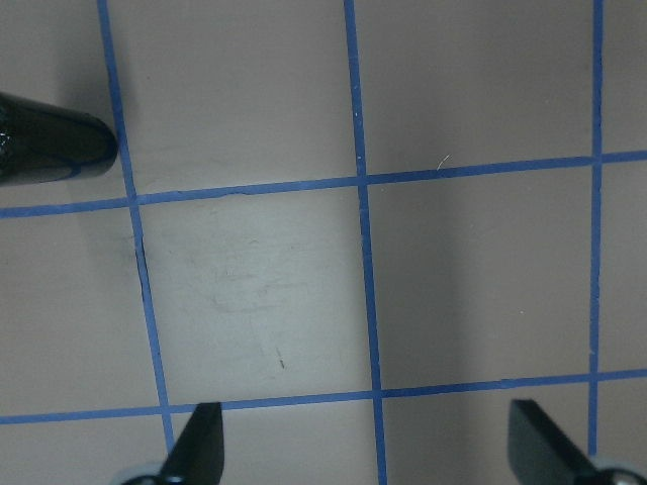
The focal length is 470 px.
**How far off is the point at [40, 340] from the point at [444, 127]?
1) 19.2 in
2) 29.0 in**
1

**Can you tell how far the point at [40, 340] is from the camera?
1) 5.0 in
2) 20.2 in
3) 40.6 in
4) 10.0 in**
2

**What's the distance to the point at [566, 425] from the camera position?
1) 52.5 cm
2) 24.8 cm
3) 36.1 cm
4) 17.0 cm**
1

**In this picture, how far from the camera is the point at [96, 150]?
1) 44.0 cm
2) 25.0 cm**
1

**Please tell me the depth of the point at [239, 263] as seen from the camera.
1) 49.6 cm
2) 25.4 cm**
1

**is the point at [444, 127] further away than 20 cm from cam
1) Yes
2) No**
1

